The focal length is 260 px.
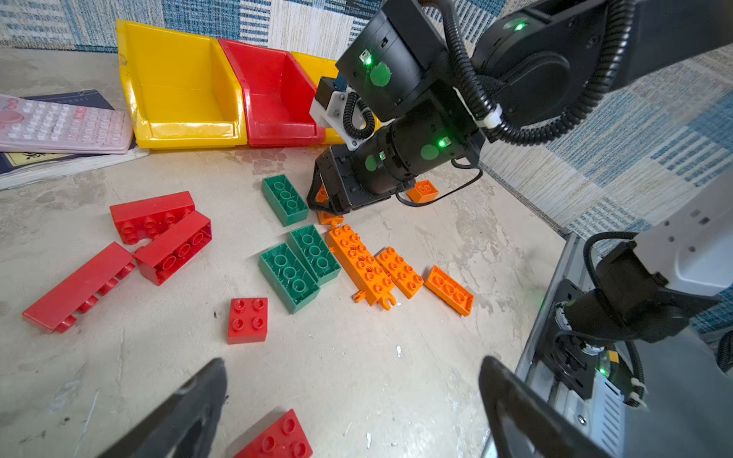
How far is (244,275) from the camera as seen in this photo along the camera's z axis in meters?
0.268

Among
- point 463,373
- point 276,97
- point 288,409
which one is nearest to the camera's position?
point 288,409

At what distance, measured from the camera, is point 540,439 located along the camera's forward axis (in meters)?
0.069

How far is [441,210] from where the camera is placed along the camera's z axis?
18.43 inches

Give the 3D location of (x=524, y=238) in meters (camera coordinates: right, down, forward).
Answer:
(0.344, 0.032, 0.510)

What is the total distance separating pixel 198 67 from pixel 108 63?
137mm

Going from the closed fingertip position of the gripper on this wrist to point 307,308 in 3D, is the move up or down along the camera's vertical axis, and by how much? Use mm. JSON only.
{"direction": "down", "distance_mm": 35}

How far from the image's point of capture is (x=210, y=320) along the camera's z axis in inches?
9.14

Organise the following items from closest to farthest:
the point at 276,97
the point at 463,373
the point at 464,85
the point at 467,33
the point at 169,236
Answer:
the point at 464,85 → the point at 169,236 → the point at 463,373 → the point at 276,97 → the point at 467,33

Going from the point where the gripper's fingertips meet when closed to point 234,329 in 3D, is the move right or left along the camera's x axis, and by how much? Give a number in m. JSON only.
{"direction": "left", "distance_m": 0.097}

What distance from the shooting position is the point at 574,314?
352mm

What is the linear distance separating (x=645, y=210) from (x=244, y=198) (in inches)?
29.38

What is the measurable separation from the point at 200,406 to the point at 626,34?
0.257 m

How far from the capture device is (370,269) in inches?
12.12

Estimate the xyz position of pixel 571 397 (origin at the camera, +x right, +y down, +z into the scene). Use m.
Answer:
(0.268, 0.202, 0.312)

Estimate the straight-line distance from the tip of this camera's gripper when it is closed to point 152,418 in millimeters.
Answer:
58

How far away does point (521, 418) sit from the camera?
76 millimetres

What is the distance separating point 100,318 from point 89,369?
0.035m

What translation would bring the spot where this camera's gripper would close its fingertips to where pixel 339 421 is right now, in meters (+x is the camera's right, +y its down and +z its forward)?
(-0.010, 0.110, 0.125)

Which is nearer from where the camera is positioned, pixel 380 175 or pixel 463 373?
pixel 380 175

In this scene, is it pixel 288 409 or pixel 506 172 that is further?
pixel 506 172

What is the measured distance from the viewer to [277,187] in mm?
337

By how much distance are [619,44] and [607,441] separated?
0.388 meters

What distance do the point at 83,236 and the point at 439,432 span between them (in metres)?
0.374

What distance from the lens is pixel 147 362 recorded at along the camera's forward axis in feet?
0.654

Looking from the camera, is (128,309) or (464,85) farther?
(128,309)

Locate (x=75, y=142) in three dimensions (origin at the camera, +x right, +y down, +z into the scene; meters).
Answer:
(-0.286, -0.075, 0.265)
